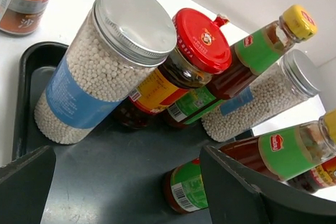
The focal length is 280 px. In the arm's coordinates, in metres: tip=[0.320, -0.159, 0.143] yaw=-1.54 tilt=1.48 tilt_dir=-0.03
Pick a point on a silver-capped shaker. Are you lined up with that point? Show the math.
Silver-capped shaker: at (101, 67)
Spot straight below the gripper: (46, 210)
Gap right in the image ≈ -0.015 m (measured parallel to the ground, though from here the point appears right of the landing spot)
Gap up in the image ≈ 0.060 m
Image right, in the arm's axes = (cos(yaw), sin(yaw)) = (cos(-1.54), sin(-1.54)) = (0.031, -1.000)
Image up, in the arm's axes = (-sin(yaw), cos(yaw)) = (1.000, 0.031)
Move = gap right · image right + gap up · image up = -0.015 · (0.031, -1.000) + 0.060 · (1.000, 0.031) = (0.060, 0.017) m
Target = tip + move = (0.320, -0.159) + (0.060, 0.017) = (0.380, -0.142) m
Length of the move = √(0.060² + 0.017²) = 0.062 m
Lined up (within 0.02 m)? 0.062 ≥ 0.02, so no
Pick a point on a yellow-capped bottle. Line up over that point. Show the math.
Yellow-capped bottle: at (284, 150)
Spot straight below the gripper: (46, 210)
Gap right in the image ≈ 0.131 m
Gap up in the image ≈ 0.030 m
Image right, in the arm's axes = (cos(yaw), sin(yaw)) = (cos(-1.54), sin(-1.54)) = (0.031, -1.000)
Image up, in the arm's axes = (-sin(yaw), cos(yaw)) = (1.000, 0.031)
Move = gap right · image right + gap up · image up = 0.131 · (0.031, -1.000) + 0.030 · (1.000, 0.031) = (0.034, -0.130) m
Target = tip + move = (0.320, -0.159) + (0.034, -0.130) = (0.354, -0.289) m
Length of the move = √(0.034² + (-0.130)²) = 0.134 m
Lined up to begin with (within 0.02 m)? 0.134 ≥ 0.02, so no
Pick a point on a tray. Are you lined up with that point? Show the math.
Tray: at (23, 96)
Spot straight below the gripper: (46, 210)
Gap right in the image ≈ -0.044 m
Gap up in the image ≈ 0.087 m
Image right, in the arm's axes = (cos(yaw), sin(yaw)) = (cos(-1.54), sin(-1.54)) = (0.031, -1.000)
Image up, in the arm's axes = (-sin(yaw), cos(yaw)) = (1.000, 0.031)
Move = gap right · image right + gap up · image up = -0.044 · (0.031, -1.000) + 0.087 · (1.000, 0.031) = (0.086, 0.047) m
Target = tip + move = (0.320, -0.159) + (0.086, 0.047) = (0.406, -0.112) m
Length of the move = √(0.086² + 0.047²) = 0.098 m
Lined up (within 0.02 m)? 0.098 ≥ 0.02, so no
